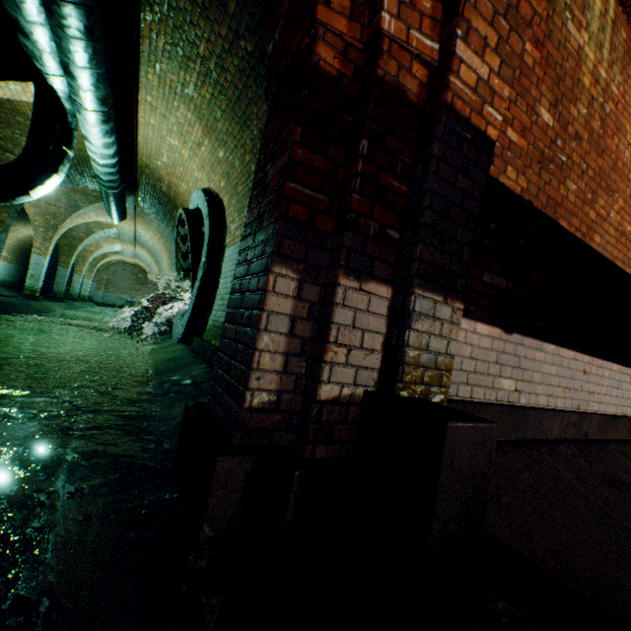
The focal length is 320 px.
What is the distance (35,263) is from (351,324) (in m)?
16.0

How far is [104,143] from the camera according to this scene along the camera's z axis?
5.81 meters

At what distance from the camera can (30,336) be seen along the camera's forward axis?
688 centimetres

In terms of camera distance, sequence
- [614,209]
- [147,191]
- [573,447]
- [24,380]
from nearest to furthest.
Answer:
[573,447], [614,209], [24,380], [147,191]

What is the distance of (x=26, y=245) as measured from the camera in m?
24.1

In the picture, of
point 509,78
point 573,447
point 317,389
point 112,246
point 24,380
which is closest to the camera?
point 317,389

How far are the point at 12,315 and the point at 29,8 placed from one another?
24.7 ft

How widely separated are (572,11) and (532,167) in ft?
5.11

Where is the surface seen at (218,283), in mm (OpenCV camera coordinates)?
(-1742, -575, 5660)

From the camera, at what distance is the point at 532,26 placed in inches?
75.5

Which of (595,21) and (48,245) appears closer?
(595,21)

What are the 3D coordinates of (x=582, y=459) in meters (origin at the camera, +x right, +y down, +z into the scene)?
(2.04, 1.10, 2.41)

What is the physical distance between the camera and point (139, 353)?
6.28 m

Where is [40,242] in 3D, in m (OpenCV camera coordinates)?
(-10.96, -2.93, 12.59)

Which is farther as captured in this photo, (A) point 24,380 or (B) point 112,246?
(B) point 112,246

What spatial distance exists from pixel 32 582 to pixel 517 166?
351cm

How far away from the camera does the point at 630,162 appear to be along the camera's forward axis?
3.50 meters

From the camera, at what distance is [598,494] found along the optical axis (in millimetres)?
2049

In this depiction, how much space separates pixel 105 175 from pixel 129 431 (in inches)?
282

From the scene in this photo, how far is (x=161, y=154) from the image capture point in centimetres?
743

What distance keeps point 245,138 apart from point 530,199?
3.73 metres

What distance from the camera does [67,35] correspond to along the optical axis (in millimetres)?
3451
